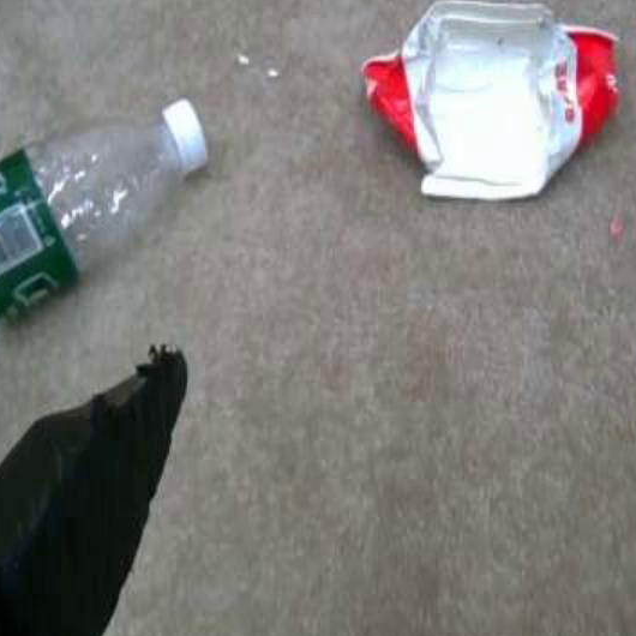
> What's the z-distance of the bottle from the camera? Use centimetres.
32.0cm
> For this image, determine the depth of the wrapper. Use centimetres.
34.7cm
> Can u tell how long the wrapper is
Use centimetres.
14.9cm
